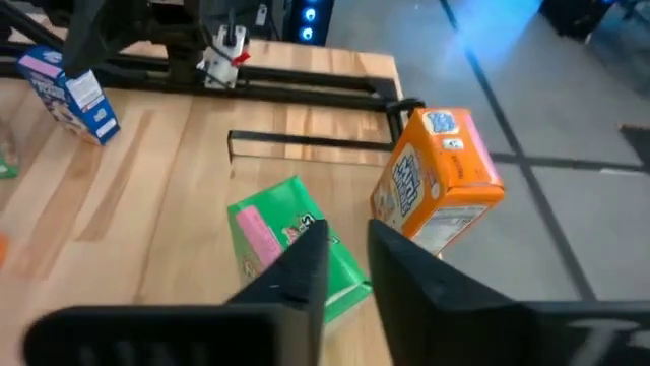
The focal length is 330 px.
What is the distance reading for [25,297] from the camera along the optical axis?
363 millimetres

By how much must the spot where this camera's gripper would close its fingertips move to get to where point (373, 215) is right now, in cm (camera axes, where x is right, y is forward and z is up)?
(3.6, 20.2, -1.3)

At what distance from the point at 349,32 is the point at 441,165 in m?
2.398

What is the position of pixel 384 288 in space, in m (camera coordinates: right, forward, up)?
(0.016, 0.086, -0.028)

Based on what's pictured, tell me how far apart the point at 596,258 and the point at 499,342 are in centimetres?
193.2

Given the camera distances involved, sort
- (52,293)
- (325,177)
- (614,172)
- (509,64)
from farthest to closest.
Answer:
(509,64)
(614,172)
(52,293)
(325,177)

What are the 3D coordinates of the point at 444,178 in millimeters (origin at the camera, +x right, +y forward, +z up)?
(71, 194, 2)

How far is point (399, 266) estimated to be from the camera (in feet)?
0.243

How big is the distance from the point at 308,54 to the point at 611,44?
3.321 meters

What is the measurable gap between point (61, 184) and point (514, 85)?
99.33 inches

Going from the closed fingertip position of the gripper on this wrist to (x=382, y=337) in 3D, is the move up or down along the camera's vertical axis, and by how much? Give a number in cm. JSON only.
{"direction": "down", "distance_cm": 10.1}

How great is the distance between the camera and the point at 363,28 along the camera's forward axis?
2.400 meters

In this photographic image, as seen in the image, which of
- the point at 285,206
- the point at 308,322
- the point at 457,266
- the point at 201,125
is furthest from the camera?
the point at 457,266

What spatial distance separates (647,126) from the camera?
214.8 centimetres

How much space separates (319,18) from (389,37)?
705 millimetres

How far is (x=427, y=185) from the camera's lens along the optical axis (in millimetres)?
213

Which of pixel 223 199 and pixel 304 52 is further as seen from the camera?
pixel 304 52

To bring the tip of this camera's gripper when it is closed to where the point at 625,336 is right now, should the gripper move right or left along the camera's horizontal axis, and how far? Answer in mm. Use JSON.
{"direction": "right", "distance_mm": 22}

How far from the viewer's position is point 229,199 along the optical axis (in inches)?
18.54

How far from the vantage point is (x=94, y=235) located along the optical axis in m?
0.414

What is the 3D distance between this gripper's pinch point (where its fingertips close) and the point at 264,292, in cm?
5.2

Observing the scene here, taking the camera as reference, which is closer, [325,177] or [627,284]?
[325,177]

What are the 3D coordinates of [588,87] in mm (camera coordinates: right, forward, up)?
(1895, 2337, 669)

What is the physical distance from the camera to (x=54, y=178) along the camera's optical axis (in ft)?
1.479

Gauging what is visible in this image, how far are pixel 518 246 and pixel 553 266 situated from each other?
6.30 inches

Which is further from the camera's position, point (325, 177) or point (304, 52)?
point (304, 52)

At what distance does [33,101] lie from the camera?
1.722 feet
